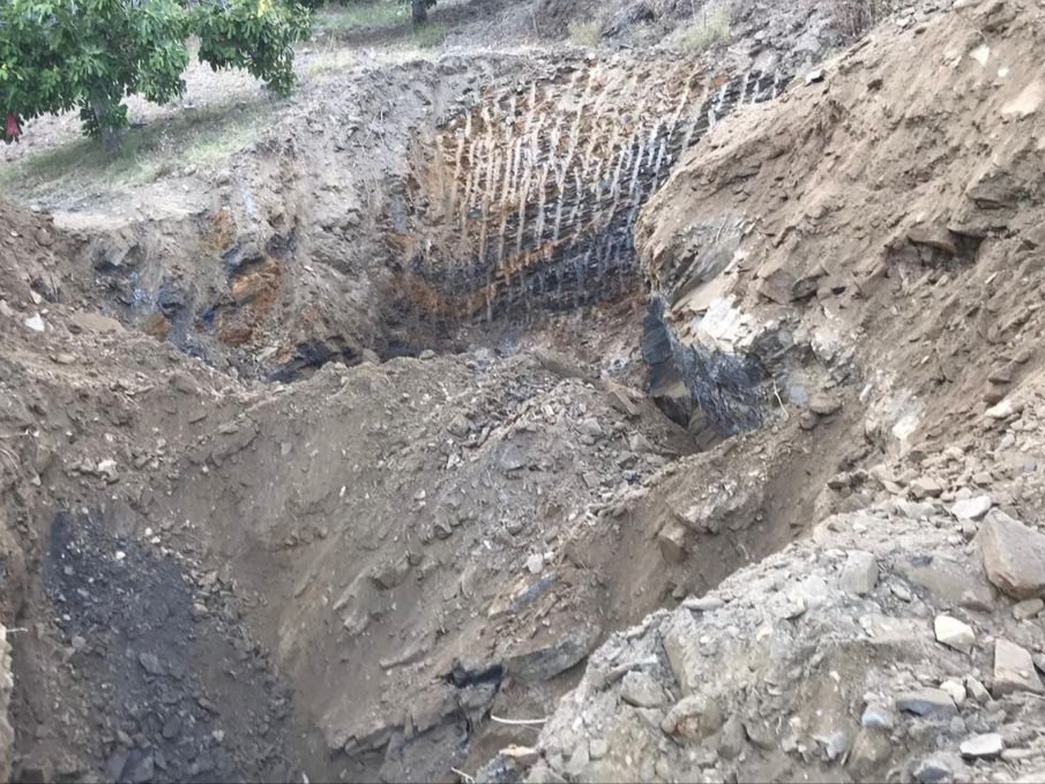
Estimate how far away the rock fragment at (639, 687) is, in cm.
370.3
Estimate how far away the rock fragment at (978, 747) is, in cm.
294.3
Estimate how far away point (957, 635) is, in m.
3.344
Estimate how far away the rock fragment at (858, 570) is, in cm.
362.1
